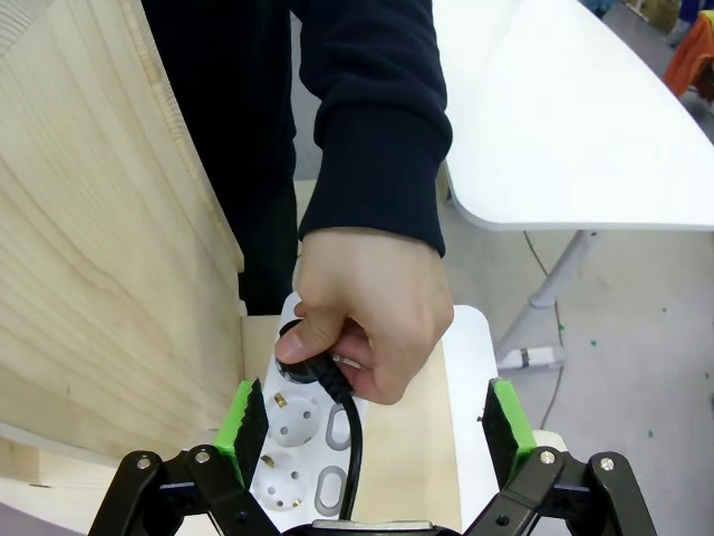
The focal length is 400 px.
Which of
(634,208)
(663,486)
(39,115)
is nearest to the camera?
(39,115)

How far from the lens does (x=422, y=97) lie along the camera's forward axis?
20.0cm

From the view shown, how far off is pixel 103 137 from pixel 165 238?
0.237ft

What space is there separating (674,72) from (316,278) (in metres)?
3.389

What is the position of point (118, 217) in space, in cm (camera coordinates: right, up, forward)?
(-9.9, 2.5, 14.6)

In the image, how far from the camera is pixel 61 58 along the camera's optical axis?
0.322 ft

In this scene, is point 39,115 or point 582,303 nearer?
point 39,115

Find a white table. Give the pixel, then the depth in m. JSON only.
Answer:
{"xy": [558, 112], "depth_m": 0.569}

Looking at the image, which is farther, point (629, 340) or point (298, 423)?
point (629, 340)

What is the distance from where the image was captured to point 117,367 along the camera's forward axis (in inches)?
5.15

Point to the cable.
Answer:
(354, 458)

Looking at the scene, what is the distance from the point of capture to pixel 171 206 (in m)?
0.209

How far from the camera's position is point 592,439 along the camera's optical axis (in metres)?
1.101

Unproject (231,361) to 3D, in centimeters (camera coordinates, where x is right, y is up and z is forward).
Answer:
(-9.4, -6.2, 28.6)

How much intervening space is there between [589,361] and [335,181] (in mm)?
1377

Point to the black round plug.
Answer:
(309, 364)

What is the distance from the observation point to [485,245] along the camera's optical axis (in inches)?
59.60

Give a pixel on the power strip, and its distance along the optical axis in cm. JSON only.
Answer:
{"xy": [296, 452], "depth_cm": 23.1}

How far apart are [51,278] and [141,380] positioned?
66 millimetres

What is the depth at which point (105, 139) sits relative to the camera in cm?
13.6

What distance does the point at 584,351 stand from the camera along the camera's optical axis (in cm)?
126.3
